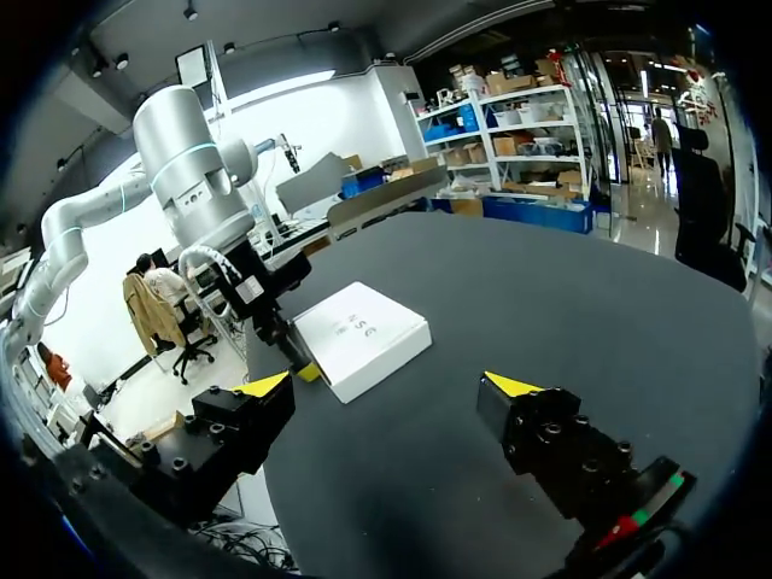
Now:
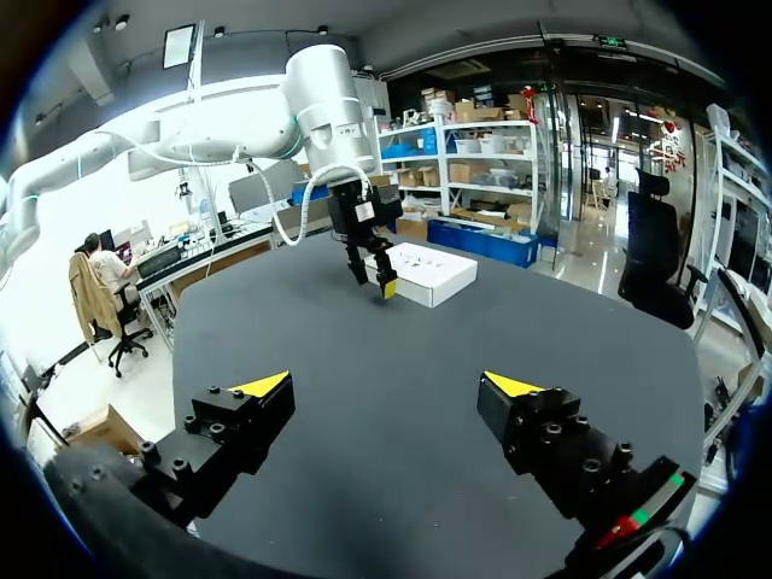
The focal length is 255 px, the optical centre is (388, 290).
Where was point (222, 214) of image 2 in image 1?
[275, 216]
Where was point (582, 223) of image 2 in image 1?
[631, 186]
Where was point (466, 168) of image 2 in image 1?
[510, 140]
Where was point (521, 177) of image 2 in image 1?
[566, 144]
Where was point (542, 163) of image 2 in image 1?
[582, 127]
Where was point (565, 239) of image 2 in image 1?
[617, 203]
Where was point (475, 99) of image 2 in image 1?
[504, 70]
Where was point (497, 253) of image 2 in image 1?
[554, 223]
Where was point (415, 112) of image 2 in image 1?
[448, 91]
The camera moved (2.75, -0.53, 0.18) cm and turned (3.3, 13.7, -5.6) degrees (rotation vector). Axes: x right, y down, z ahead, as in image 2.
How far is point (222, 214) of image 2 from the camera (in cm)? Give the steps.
Match in image 1: (275, 216)
Lens distortion: too large to triangulate
Estimated depth ≈ 184.5 cm
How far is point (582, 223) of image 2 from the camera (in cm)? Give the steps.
Match in image 1: (631, 186)
Lens distortion: too large to triangulate
Estimated depth ≈ 345.1 cm
